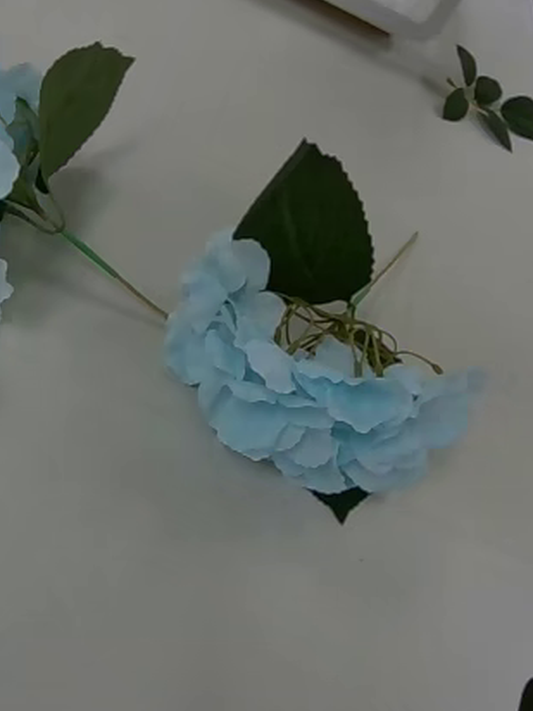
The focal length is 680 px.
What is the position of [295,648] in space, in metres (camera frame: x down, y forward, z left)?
(0.147, 0.339, -0.015)

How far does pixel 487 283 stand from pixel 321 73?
0.252m

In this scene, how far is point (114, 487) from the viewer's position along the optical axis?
0.343 metres

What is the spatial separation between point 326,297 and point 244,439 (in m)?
0.100

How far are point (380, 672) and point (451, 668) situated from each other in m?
0.045

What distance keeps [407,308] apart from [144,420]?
23.3 cm

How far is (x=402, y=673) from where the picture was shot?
355 millimetres

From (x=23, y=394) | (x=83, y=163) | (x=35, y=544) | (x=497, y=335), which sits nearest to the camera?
(x=35, y=544)

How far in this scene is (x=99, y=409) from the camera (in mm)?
362

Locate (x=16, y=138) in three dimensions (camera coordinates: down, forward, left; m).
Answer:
(-0.119, 0.364, 0.138)

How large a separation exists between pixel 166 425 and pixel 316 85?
0.391 metres

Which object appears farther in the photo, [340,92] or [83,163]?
[340,92]

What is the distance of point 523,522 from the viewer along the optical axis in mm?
447

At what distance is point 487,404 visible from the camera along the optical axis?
49.0 centimetres

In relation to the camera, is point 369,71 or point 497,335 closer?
point 497,335

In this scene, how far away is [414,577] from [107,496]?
0.181m

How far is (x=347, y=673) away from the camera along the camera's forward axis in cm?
34.3

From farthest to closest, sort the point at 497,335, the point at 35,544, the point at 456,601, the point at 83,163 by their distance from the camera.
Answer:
the point at 497,335, the point at 83,163, the point at 456,601, the point at 35,544

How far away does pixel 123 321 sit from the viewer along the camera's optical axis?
0.400m

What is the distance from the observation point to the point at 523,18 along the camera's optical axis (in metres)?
0.904

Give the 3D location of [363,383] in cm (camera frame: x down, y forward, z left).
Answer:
(1.4, 34.1, -4.7)

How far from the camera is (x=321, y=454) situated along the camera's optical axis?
35.3 centimetres
